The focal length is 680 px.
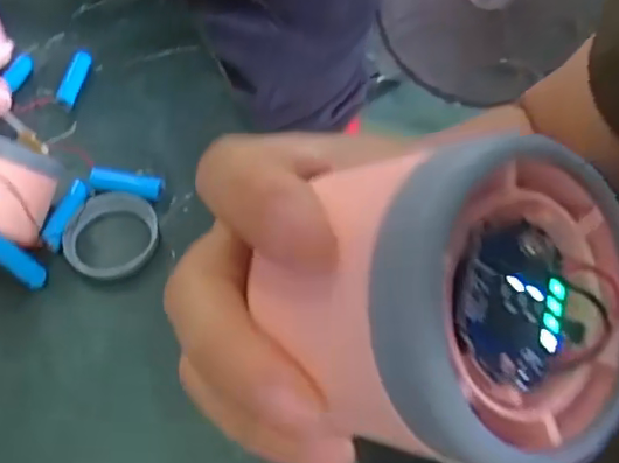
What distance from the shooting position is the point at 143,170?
0.44 metres

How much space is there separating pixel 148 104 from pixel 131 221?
4.07 inches

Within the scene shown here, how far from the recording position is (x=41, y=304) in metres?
0.39

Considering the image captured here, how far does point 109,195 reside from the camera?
0.42 meters

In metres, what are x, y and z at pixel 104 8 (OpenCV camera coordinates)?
(-0.171, -0.187, 0.550)

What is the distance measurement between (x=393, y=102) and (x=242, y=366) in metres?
1.48

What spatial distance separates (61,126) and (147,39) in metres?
0.11

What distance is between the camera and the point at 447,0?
142.9 centimetres

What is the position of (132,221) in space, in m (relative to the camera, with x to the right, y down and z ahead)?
(-0.112, -0.007, 0.421)

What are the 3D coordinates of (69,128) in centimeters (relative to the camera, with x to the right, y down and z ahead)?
(-17.1, -7.4, 46.7)

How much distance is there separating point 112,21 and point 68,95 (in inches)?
3.70

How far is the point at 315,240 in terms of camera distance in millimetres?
120

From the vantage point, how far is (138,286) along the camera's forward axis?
1.302 ft

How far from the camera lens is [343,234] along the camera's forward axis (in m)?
0.12

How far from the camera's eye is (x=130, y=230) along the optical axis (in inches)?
16.53

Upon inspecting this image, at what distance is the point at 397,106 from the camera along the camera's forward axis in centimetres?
156.2
